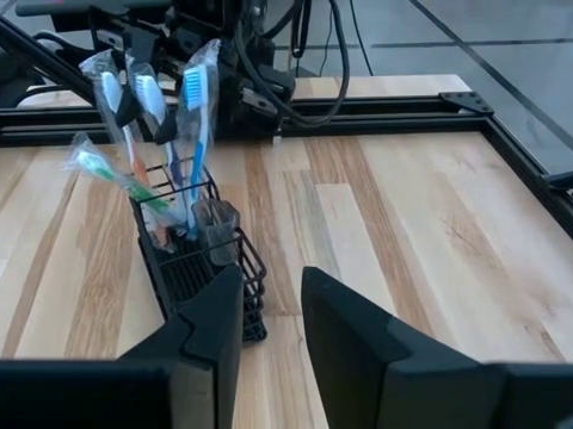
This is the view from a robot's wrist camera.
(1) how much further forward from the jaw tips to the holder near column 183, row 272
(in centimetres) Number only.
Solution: 20.1
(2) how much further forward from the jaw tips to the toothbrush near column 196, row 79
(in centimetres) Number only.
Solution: 21.0
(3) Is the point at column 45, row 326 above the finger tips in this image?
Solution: no
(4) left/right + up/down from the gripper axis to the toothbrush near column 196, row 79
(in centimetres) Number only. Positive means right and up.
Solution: [-4.0, 5.0]
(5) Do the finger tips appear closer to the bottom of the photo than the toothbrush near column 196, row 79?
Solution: yes
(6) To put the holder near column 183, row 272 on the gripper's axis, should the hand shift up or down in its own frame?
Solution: down
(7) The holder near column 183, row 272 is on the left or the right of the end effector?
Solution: left
